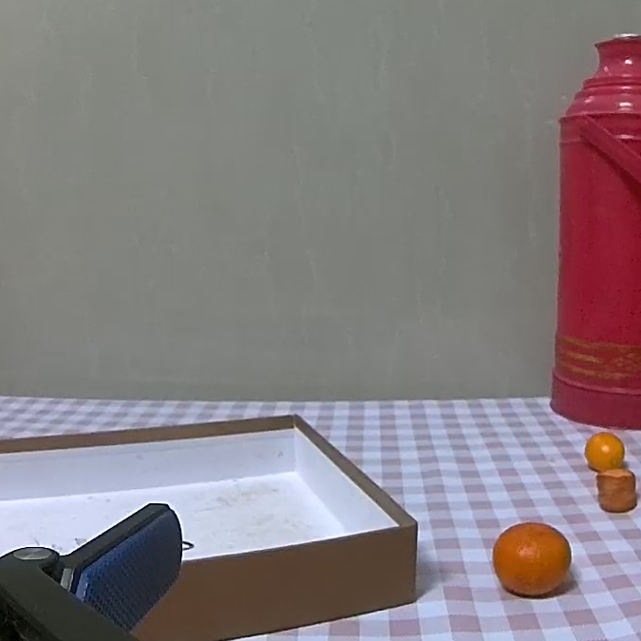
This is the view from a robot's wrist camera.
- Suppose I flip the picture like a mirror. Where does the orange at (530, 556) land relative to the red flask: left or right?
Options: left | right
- right
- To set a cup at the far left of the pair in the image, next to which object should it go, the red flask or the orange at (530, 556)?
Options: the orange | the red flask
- the orange
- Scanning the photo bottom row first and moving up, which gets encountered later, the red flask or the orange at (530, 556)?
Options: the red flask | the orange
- the red flask
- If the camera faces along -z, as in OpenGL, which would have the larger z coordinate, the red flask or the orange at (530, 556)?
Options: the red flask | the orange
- the orange
